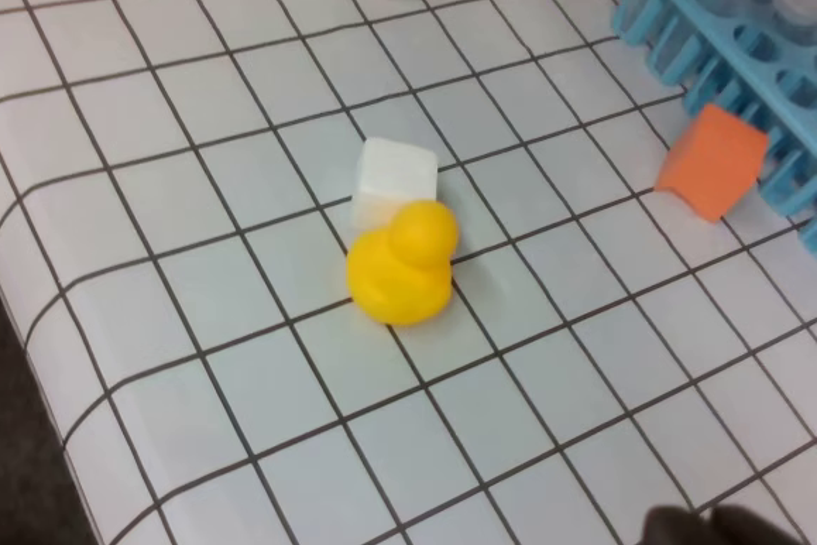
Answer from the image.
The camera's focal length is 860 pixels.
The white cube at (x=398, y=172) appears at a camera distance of 0.364m.
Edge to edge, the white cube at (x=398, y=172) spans 0.034m.
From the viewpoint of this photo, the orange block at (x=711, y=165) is 0.416m away.
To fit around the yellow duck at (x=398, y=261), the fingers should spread 0.042m.
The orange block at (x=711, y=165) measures 0.042m across.
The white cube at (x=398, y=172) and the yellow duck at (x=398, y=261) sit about 0.044m from each other.
